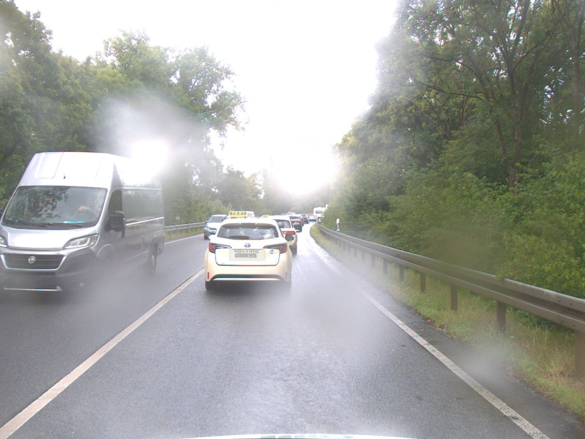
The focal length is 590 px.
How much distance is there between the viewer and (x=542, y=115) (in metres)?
21.6

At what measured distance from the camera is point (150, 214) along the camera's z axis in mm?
14119

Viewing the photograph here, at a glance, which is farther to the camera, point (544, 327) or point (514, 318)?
point (514, 318)

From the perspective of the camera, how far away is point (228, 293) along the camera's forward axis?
11433mm

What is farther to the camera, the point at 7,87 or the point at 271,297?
the point at 7,87

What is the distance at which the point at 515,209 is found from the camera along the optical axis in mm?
13727

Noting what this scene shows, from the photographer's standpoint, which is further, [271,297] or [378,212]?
[378,212]

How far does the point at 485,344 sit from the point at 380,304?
3.66 m

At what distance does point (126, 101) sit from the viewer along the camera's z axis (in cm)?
3701

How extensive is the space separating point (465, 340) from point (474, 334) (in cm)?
13

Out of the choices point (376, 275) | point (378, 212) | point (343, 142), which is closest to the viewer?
point (376, 275)

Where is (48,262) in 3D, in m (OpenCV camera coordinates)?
(-4.46, 0.74, 10.66)

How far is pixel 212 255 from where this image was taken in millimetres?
11144

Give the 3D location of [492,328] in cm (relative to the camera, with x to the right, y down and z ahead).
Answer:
(257, 134, 767)

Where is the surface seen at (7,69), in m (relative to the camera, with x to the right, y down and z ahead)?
(-8.67, -4.35, 17.68)

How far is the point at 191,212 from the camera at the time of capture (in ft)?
193

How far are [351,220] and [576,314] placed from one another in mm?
24776

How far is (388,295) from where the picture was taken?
1137cm

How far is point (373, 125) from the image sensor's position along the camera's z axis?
107 feet

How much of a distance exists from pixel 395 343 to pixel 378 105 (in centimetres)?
2584

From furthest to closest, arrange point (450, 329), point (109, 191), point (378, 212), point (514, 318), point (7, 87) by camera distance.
point (378, 212) > point (7, 87) > point (109, 191) > point (514, 318) > point (450, 329)

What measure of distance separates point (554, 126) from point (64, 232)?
18182mm

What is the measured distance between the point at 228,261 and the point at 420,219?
8.41 meters
